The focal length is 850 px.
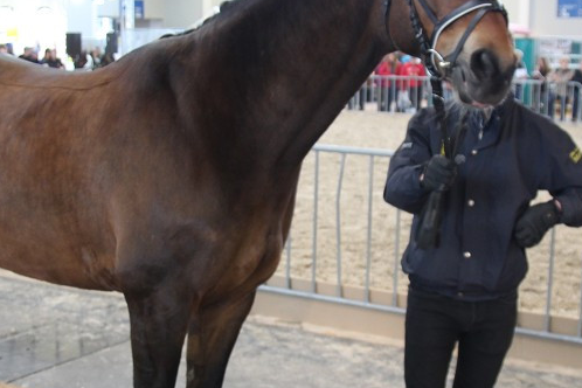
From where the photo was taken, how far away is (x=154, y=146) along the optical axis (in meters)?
2.57

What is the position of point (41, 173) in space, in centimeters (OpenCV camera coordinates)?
(-83, -7, 284)

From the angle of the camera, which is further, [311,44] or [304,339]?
[304,339]

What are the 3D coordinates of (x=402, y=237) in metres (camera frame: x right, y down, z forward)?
(1.01, 0.40, 7.67)

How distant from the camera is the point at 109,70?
292cm

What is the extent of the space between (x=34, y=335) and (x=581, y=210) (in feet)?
12.6

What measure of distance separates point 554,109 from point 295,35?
16.1 m

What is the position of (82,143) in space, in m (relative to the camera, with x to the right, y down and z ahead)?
(-0.67, -0.16, 2.75)

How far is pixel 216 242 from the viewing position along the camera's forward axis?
8.19 ft

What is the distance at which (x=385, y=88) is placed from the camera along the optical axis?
2073 cm

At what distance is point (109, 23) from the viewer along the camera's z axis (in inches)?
828

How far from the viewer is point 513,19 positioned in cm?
3017

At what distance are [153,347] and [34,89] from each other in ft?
3.73

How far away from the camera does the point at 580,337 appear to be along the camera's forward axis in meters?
4.88

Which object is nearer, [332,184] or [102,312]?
[102,312]

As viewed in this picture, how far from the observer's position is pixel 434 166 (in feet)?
8.25

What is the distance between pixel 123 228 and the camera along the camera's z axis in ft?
8.47

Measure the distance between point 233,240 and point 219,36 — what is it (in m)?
0.62

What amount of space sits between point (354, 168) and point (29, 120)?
26.8ft

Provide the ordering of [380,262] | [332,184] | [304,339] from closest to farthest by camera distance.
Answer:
[304,339]
[380,262]
[332,184]

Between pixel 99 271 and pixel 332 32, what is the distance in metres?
1.09

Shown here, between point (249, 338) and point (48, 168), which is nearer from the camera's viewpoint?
point (48, 168)

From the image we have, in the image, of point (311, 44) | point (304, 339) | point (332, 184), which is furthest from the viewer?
point (332, 184)
